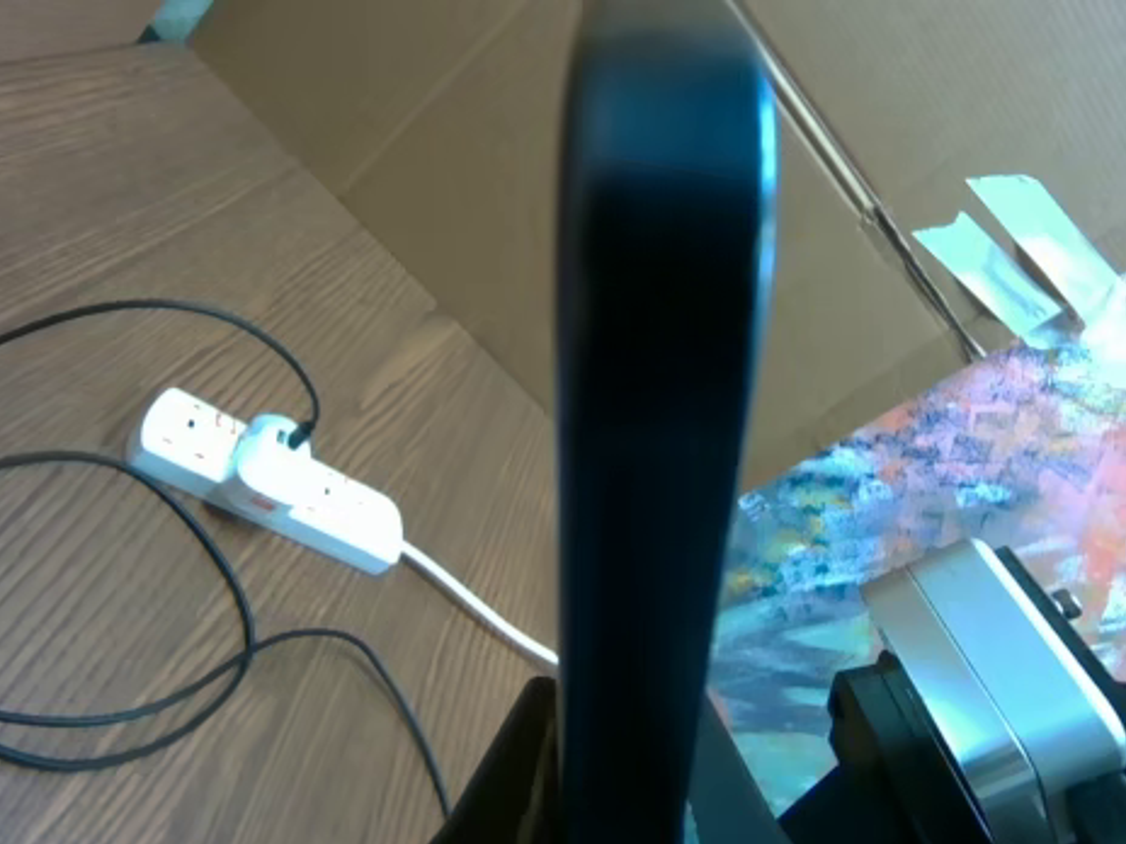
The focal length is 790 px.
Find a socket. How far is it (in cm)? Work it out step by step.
Location: (212, 457)
Endpoints: (147, 417), (400, 528)
Apparent span = sqrt((400 - 147)**2 + (528 - 417)**2) = 276 px
Actual span ~ 19.9 cm
Depth = focal length * actual span / apparent span = 790 * 19.9 / 276 = 57.0 cm
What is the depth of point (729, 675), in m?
1.211
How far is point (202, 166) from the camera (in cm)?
72.5
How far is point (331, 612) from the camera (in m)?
0.566
